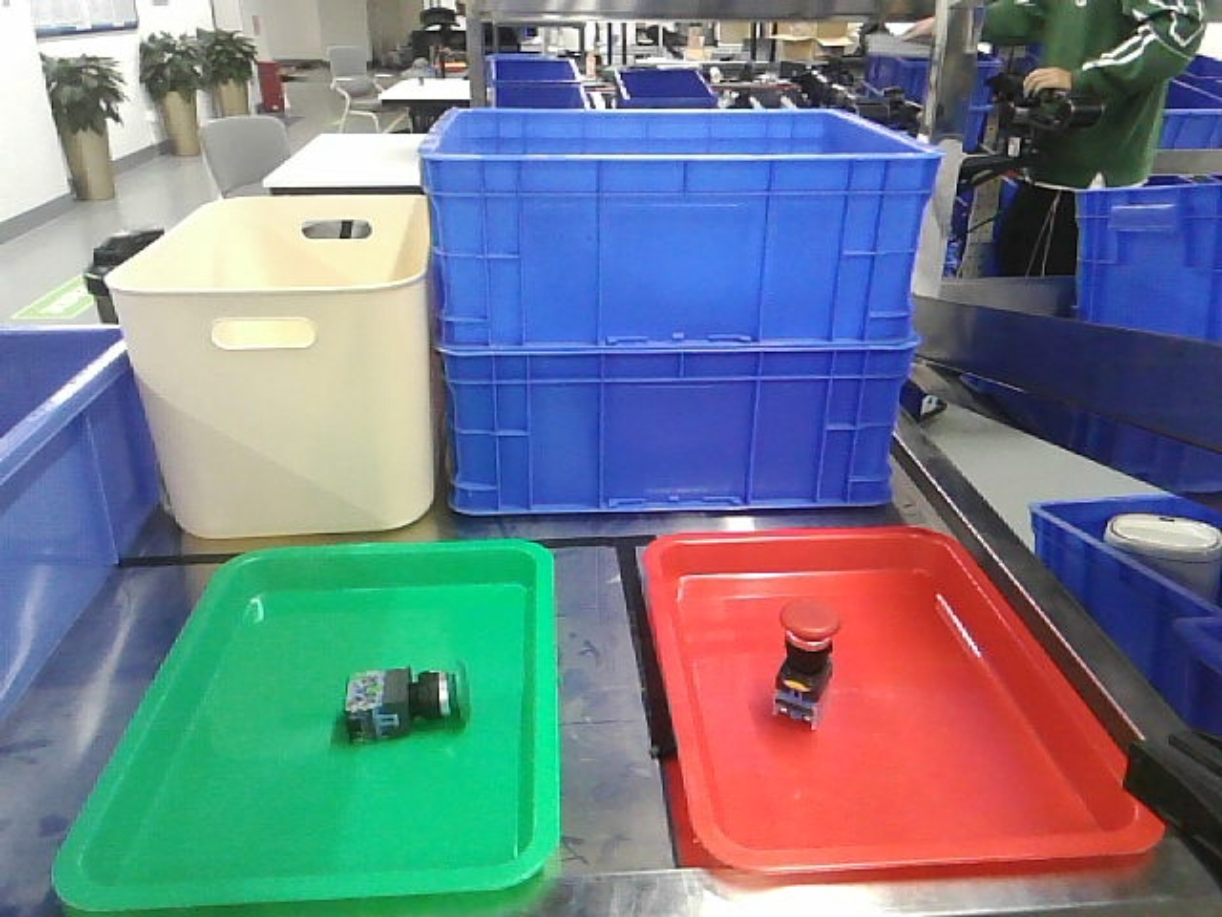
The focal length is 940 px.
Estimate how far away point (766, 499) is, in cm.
87.4
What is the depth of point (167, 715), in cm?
59.6
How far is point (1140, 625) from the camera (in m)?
1.041
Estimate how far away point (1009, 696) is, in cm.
64.5
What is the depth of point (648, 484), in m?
0.864
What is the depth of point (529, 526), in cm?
86.1
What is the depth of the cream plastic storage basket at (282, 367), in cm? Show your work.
Edge pixels: (132, 370), (432, 364)
True span ≈ 24.1 cm
Span in pixels = √((432 - 132)² + (370 - 364)²) = 300 px
Distance from the camera = focal length × true span / span in pixels = 940 × 24.1 / 300 = 75.5 cm
